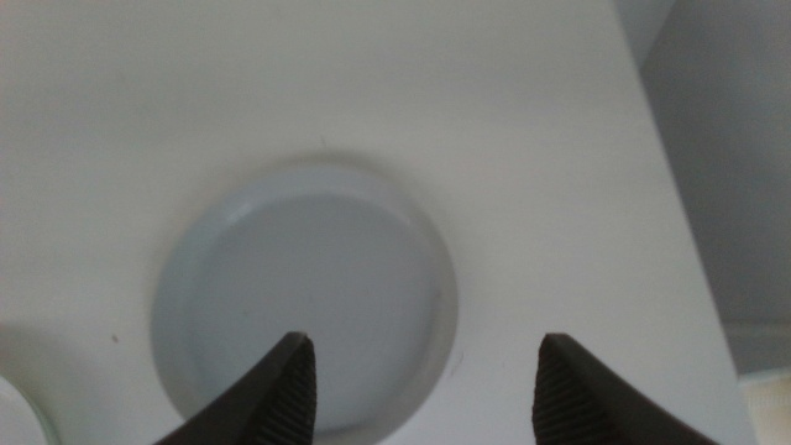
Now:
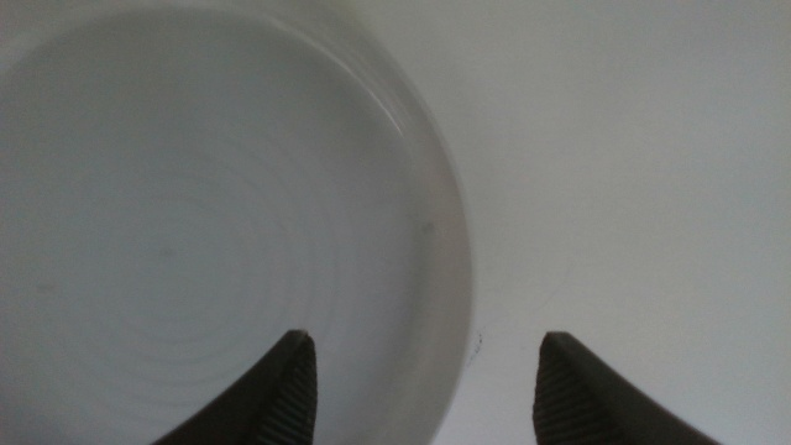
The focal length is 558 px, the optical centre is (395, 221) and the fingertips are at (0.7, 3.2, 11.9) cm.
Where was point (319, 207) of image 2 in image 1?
[386, 283]
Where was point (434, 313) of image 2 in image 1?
[438, 340]
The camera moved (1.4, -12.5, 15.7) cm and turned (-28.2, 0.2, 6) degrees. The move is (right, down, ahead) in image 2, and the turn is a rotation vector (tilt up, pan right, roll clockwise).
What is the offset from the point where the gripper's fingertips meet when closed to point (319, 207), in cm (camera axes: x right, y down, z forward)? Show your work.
Match in image 1: (386, 283)
Lens distortion: small
Corrected for the turn = (386, 283) rotated by (28.2, -0.2, -6) degrees = (375, -2)
Shift in y = -2 − 207 = -209 px
Pixels from centre = -2 − 221 = -223 px
Depth = (focal length × move down − pixels from centre × move ahead) ÷ shift = (558 × (-12.5) − (-223) × 15.7) ÷ (-209) = (-6975 − (-3501.1)) ÷ (-209) = -3473.9 ÷ (-209) = 16.6 cm
Right of the camera = (x − centre x) × depth ÷ focal length = (319 − 395) × 16.6 ÷ 558 = -2.3 cm
Down from the camera = (y − centre y) × depth ÷ focal length = (207 − 221) × 16.6 ÷ 558 = -0.4 cm
Offset = (right, down, depth) − fingertips = (-2.3, -0.4, 16.6) − (0.7, 3.2, 11.9) = (-3.0, -3.6, 4.7) cm
Would closing now pinch that exact spot? no
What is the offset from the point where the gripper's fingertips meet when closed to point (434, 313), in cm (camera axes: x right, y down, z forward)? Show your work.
Match in image 1: (438, 340)
Lens distortion: small
Corrected for the turn = (438, 340) rotated by (28.2, -0.2, -6) degrees = (434, 55)
Shift in y = 55 − 313 = -258 px
Pixels from centre = 55 − 221 = -166 px
Depth = (focal length × move down − pixels from centre × move ahead) ÷ shift = (558 × (-12.5) − (-166) × 15.7) ÷ (-258) = (-6975 − (-2606.2)) ÷ (-258) = -4368.8 ÷ (-258) = 16.9 cm
Right of the camera = (x − centre x) × depth ÷ focal length = (434 − 395) × 16.9 ÷ 558 = 1.2 cm
Down from the camera = (y − centre y) × depth ÷ focal length = (313 − 221) × 16.9 ÷ 558 = 2.8 cm
Offset = (right, down, depth) − fingertips = (1.2, 2.8, 16.9) − (0.7, 3.2, 11.9) = (0.5, -0.4, 5.0) cm
Would closing now pinch that exact spot? no
